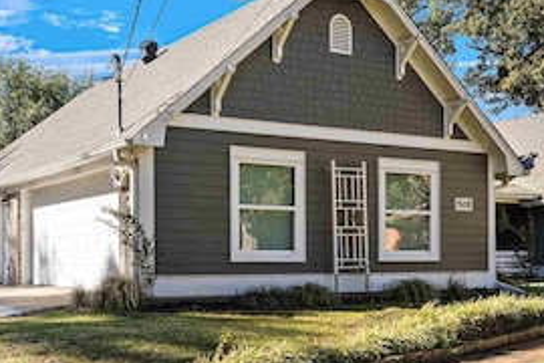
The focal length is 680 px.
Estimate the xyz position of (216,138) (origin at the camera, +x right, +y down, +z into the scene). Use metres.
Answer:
(-0.93, -0.68, 11.19)

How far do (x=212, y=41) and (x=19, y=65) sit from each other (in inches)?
1151

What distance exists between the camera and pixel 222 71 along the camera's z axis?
10979mm

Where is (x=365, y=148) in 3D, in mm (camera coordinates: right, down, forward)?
(1663, -568, 12910)

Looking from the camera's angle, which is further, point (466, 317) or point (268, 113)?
point (268, 113)

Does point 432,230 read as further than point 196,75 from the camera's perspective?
Yes

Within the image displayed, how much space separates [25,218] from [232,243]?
6352 millimetres

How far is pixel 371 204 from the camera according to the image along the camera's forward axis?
12895 mm

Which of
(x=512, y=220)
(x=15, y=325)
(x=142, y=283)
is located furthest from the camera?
(x=512, y=220)

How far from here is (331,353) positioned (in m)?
6.42

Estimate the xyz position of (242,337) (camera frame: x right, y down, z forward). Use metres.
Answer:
(-0.34, 1.78, 7.59)

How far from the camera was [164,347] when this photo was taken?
6865 mm

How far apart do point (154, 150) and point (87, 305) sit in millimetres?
2599

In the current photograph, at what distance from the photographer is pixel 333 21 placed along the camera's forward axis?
41.8ft

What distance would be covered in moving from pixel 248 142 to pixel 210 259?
6.80 feet

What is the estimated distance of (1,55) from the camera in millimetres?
38804

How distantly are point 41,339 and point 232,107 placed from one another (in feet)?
18.4

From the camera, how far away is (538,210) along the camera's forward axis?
22.5 metres

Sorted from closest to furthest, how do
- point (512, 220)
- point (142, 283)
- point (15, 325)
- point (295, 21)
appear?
point (15, 325) < point (142, 283) < point (295, 21) < point (512, 220)

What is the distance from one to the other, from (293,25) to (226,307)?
4981 millimetres

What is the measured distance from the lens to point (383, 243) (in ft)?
42.2

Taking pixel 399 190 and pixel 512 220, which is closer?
pixel 399 190

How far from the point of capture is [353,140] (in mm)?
12738
